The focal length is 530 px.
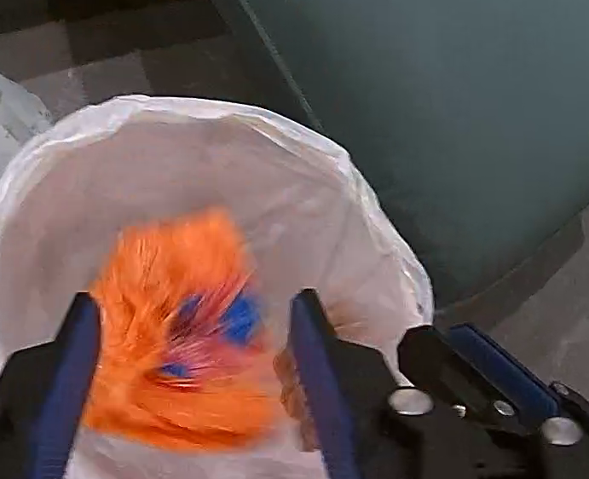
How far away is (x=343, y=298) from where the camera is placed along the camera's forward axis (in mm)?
363

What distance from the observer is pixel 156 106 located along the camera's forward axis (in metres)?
0.283

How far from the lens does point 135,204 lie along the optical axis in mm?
363

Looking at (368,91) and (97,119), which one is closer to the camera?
(97,119)

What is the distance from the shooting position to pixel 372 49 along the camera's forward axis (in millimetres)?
526

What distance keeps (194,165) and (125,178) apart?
49 millimetres

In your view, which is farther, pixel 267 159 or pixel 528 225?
pixel 528 225

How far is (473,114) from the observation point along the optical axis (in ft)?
1.784

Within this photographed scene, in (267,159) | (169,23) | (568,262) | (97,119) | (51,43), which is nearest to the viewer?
(97,119)

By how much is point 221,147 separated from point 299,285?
126mm

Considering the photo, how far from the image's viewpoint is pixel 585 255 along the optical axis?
3.815 feet

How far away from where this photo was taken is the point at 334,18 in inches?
20.93

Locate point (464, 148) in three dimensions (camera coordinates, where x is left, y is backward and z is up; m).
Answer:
(-0.181, -0.527, 0.089)

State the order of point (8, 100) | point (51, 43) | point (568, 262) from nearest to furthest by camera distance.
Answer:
point (8, 100)
point (51, 43)
point (568, 262)

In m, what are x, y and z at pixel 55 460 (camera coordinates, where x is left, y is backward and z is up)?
(0.039, -0.079, -0.040)

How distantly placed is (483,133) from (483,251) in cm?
12.8

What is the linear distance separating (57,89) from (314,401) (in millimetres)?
830

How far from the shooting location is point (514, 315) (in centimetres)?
99.4

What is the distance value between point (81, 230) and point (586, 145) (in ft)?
2.062

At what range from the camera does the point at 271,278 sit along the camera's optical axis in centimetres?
41.7

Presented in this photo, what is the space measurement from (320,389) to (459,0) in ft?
2.056

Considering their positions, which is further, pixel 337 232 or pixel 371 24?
pixel 371 24

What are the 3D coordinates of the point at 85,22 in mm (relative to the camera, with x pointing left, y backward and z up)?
(378, -851, 398)
